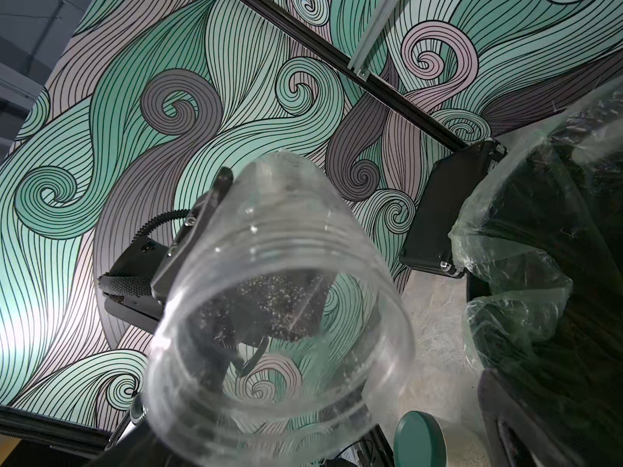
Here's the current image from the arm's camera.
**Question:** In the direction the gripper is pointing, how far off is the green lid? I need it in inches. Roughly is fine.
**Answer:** 5in

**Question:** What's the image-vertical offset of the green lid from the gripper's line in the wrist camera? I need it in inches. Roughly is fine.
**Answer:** 11in down

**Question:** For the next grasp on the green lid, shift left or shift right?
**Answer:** right

